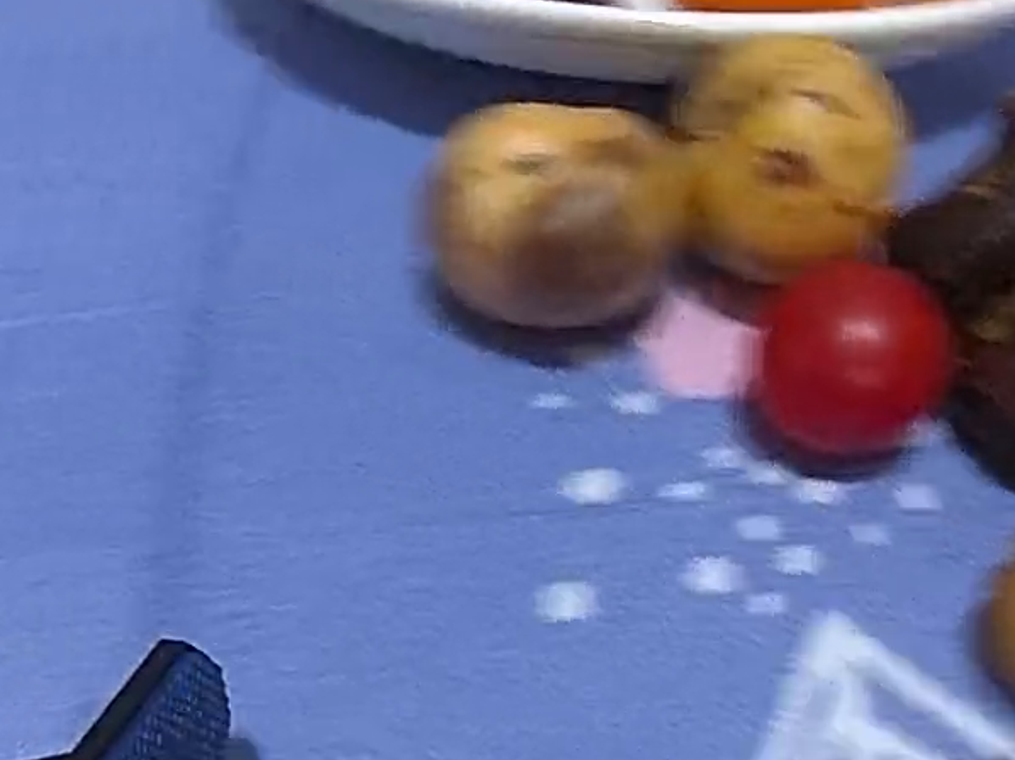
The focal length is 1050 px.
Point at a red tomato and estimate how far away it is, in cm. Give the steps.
Pixel: (857, 352)
Endpoints: (839, 456), (872, 264)
Size in the image = √((872 - 839)² + (456 - 264)²) = 195 px
Real size ≈ 3.0 cm
Depth = focal length · real size / size in the image = 1050 · 3.0 / 195 = 16.2 cm
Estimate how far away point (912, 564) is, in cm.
15.9
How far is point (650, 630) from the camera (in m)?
0.149
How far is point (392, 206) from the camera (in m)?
0.205
